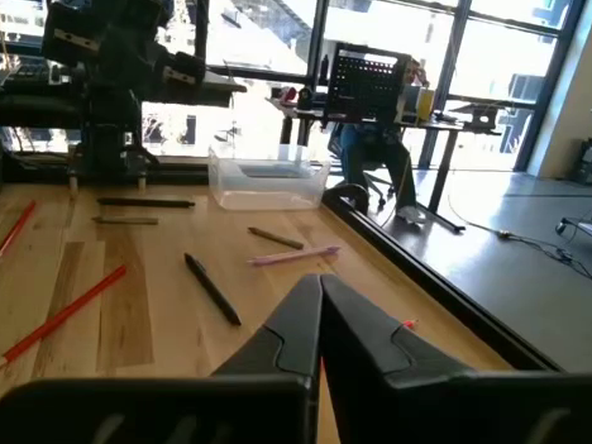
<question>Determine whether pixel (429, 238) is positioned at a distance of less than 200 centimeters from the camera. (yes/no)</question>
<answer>no</answer>
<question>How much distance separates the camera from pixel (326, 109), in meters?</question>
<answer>The depth is 2.478 meters.</answer>
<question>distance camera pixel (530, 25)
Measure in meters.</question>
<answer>Roughly 4.350 meters.</answer>
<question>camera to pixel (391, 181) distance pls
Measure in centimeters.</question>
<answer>The camera is 348.8 centimeters from pixel (391, 181).</answer>
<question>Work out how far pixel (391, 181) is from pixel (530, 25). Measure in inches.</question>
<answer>Around 100.7 inches.</answer>
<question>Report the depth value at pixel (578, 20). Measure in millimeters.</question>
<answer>About 4455 millimeters.</answer>
